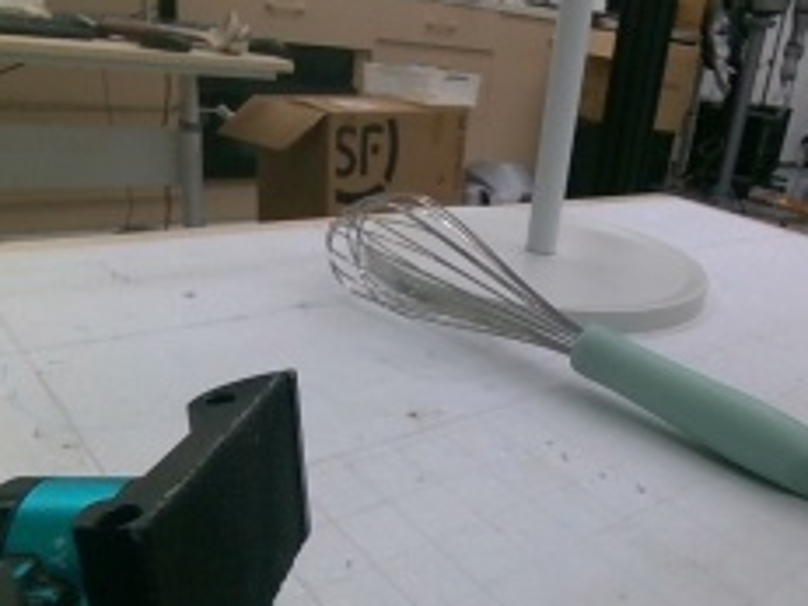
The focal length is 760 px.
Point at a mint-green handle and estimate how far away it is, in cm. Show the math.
Pixel: (732, 422)
Endpoints: (710, 446), (738, 393)
Size in pixels = √((738 - 710)² + (446 - 393)²) = 60 px
Real size ≈ 2.2 cm
Depth = focal length · real size / size in pixels = 760 · 2.2 / 60 = 27.9 cm
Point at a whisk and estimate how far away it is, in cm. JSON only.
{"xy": [414, 264], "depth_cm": 40.0}
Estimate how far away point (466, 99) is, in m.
2.041
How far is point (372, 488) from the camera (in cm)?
24.3
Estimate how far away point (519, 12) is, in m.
2.958
